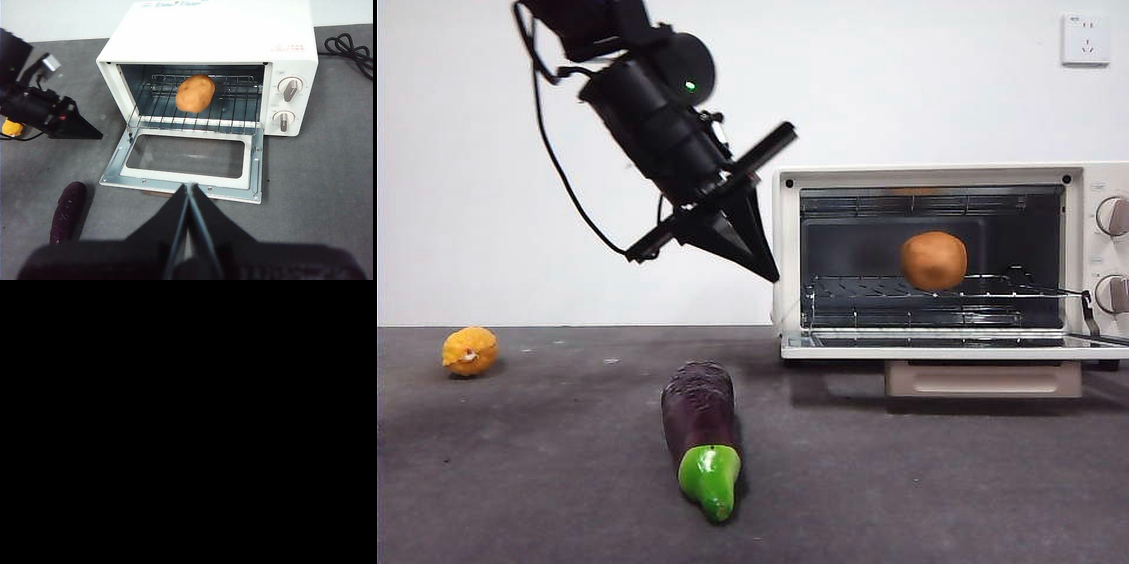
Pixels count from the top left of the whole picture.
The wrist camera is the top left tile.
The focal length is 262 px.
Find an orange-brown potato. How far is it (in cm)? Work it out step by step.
Pixel: (195, 93)
Edge pixels: (190, 112), (199, 74)
Apparent size = √((199 - 190)² + (112 - 74)²) = 39 px
True size ≈ 7.4 cm
Distance from the camera = focal length · true size / apparent size = 262 · 7.4 / 39 = 49.7 cm
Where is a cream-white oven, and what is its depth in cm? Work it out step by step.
Pixel: (221, 35)
Edge pixels: (115, 101), (307, 101)
Apparent size = 307 - 115 = 192 px
True size ≈ 36.0 cm
Distance from the camera = focal length · true size / apparent size = 262 · 36.0 / 192 = 49.1 cm
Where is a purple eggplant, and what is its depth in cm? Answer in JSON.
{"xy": [67, 213], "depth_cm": 46.1}
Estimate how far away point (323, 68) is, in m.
0.670
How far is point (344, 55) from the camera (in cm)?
66.8
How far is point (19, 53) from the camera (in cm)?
40.4
